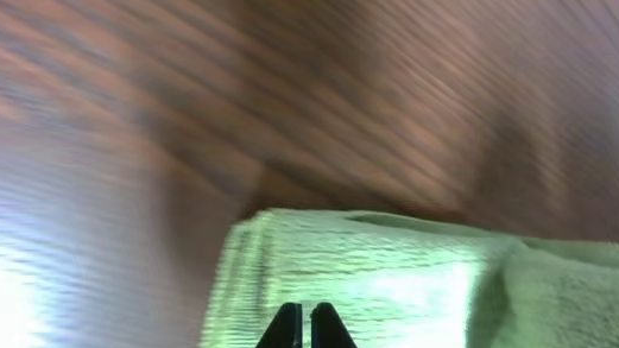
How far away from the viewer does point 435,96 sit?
215 millimetres

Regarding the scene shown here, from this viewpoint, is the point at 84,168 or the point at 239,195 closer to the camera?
the point at 84,168

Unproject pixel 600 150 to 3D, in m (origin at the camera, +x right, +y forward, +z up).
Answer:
(0.215, 0.286, 0.017)

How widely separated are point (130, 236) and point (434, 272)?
0.469ft

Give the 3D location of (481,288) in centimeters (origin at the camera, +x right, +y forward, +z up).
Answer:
(9.3, 20.8, -6.2)

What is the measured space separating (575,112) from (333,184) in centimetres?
19.7

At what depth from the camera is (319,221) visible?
0.573ft

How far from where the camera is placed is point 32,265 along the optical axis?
138mm

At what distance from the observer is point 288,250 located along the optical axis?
16.7cm

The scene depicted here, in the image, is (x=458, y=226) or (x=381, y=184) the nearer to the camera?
(x=381, y=184)

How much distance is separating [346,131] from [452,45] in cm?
8.4

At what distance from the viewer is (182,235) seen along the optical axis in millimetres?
161

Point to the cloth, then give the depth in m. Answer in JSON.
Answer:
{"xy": [396, 292], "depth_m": 0.186}

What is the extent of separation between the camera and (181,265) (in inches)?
6.35

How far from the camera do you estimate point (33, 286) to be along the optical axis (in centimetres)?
13.9

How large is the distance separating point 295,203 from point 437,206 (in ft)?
0.29

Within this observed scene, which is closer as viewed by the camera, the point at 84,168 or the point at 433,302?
the point at 84,168

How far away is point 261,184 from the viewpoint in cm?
17.5
